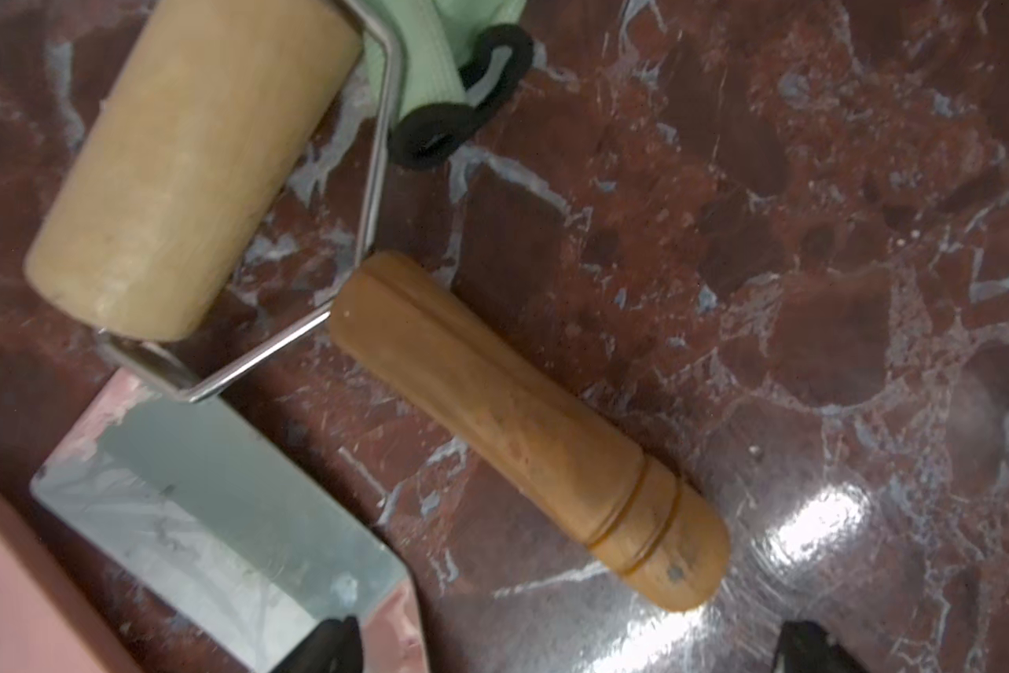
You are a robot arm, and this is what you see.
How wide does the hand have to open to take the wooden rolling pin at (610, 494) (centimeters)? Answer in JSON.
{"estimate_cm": 2.5}

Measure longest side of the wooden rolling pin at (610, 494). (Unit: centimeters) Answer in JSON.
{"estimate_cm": 11.5}

